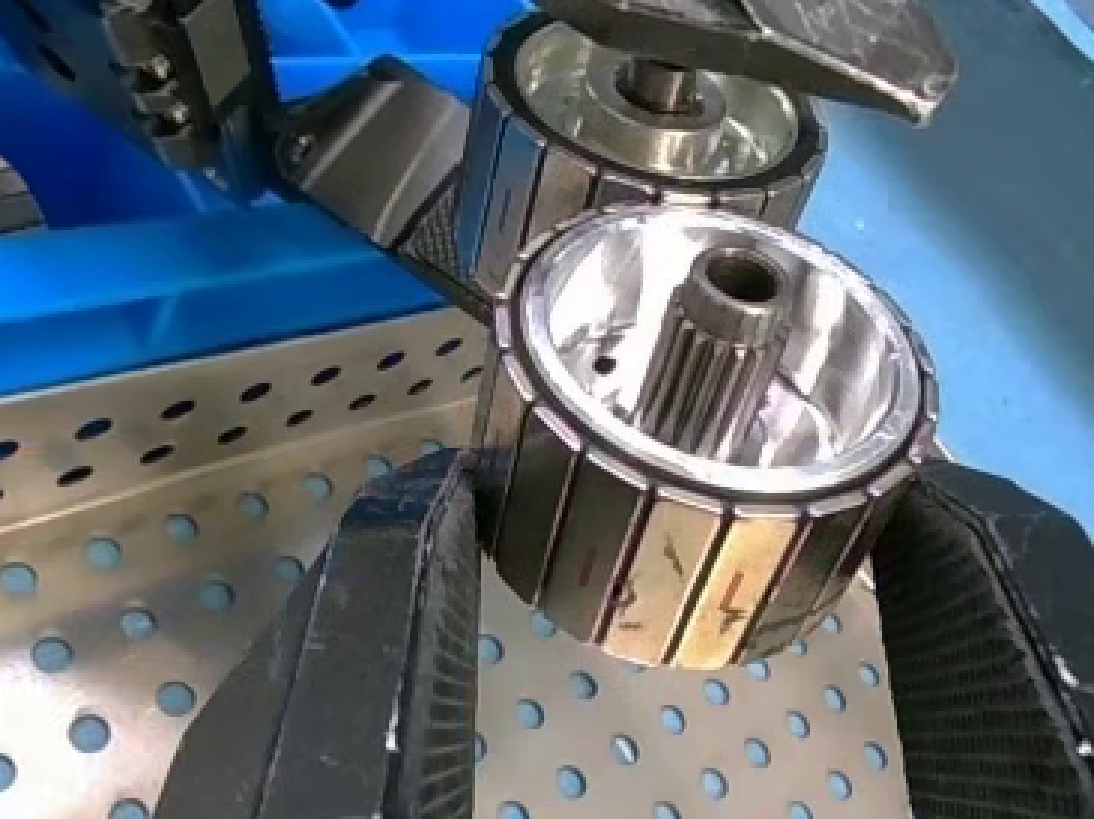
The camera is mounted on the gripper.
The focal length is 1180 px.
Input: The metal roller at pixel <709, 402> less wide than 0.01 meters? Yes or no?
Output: No.
